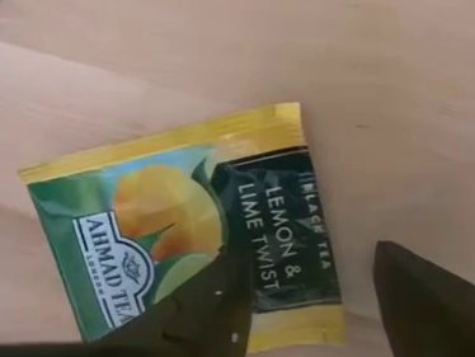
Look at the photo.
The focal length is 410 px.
Operator: How big is the gap between the gripper tips and the green-yellow paper tea sachet seen at column 173, row 195?
Robot: 42 millimeters.
